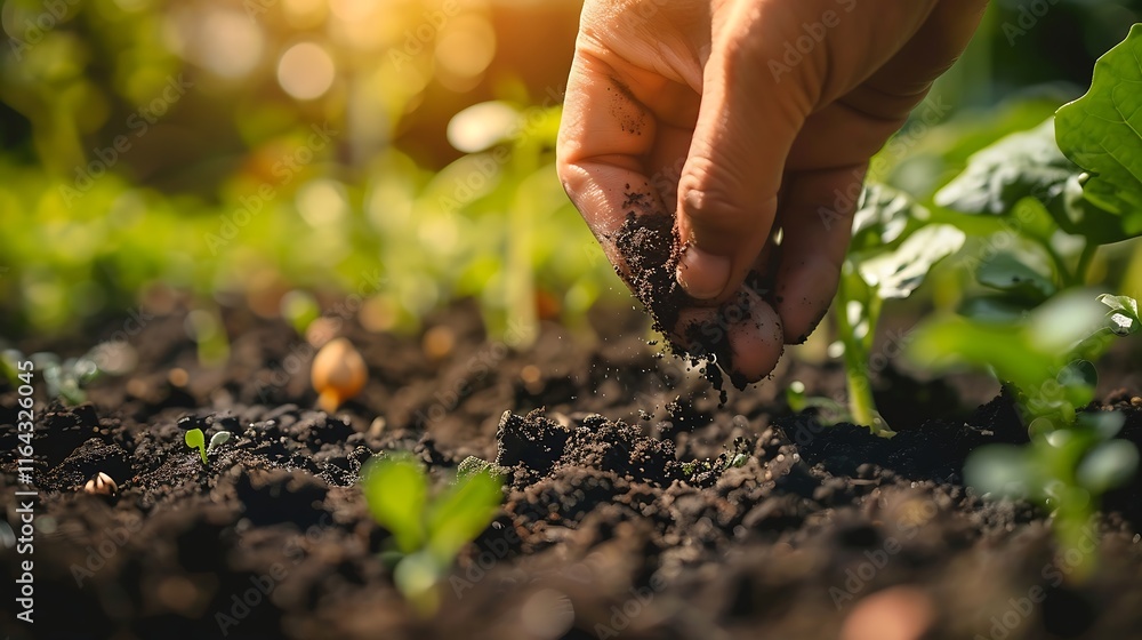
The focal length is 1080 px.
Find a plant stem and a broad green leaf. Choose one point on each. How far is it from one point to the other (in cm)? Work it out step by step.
Plant stem: at (858, 362), depth ≈ 26.9 cm
Broad green leaf: at (1031, 180), depth ≈ 25.5 cm
Offset in the image plane ≈ 5.8 cm
Depth offset = 26.9 − 25.5 = 1.4 cm
Distance = √(offset in the image plane² + depth offset²) = √(5.8² + 1.4²) = 6.0 cm
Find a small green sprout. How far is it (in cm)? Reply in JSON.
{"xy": [878, 280], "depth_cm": 27.2}
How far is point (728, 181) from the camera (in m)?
0.212
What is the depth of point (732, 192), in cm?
21.3
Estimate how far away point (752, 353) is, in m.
0.240
